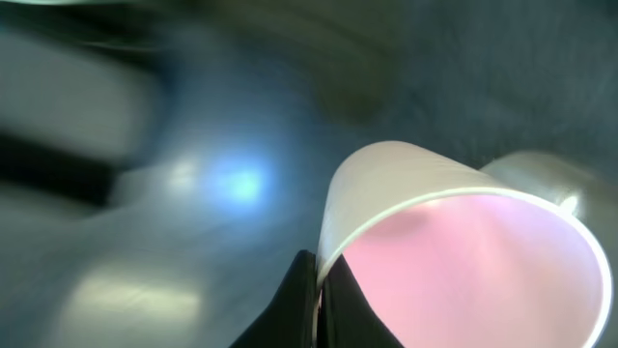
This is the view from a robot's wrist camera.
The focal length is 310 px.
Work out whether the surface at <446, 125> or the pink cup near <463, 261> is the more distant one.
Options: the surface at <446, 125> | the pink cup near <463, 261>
the surface at <446, 125>
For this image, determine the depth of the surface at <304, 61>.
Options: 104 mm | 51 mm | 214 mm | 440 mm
214 mm
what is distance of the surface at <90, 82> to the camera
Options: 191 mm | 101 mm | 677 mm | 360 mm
191 mm
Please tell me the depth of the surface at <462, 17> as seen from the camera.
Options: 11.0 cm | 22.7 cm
22.7 cm
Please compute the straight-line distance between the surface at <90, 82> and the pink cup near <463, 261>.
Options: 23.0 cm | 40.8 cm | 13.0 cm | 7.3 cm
23.0 cm
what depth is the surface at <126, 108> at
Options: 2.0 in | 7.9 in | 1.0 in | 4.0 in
7.9 in
